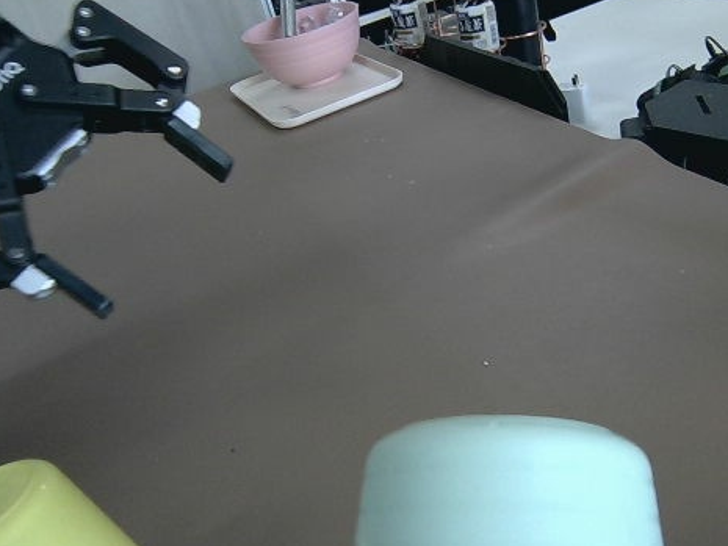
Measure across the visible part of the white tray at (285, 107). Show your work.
Actual size ≈ 25.6 cm
Opposite edges: (249, 105), (402, 76)
Apparent size = √((402 - 249)² + (105 - 76)²) = 156 px
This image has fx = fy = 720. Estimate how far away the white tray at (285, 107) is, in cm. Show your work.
Distance from the camera = focal length × actual size / apparent size = 720 × 25.6 / 156 = 118.2 cm
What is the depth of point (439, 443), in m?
0.16
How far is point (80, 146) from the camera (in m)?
0.34
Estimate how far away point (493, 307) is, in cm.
58.7
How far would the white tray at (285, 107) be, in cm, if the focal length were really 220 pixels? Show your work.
Distance from the camera = focal length × actual size / apparent size = 220 × 25.6 / 156 = 36.1 cm
